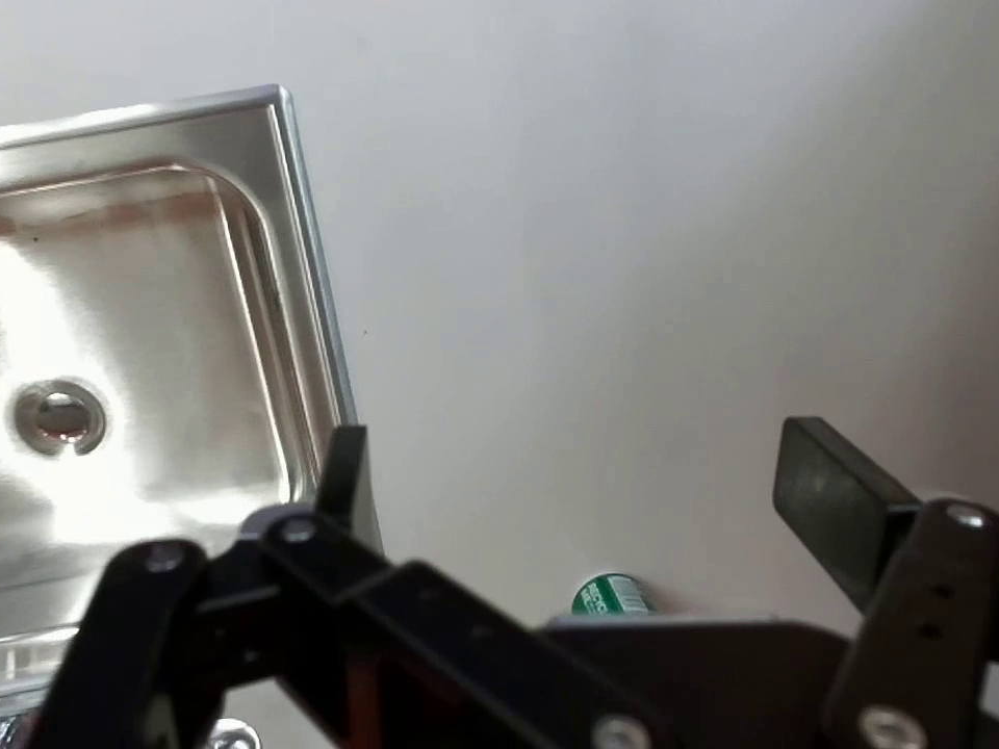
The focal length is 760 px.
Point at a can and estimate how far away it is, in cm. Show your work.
Location: (611, 594)
Edge pixels: (576, 594), (645, 592)
Apparent size = sqrt((645 - 576)^2 + (594 - 592)^2) = 69 px
Actual size: about 4.8 cm
Depth = focal length * actual size / apparent size = 760 * 4.8 / 69 = 52.9 cm
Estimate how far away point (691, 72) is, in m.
0.45
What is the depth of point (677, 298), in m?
0.49
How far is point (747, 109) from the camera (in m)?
0.46
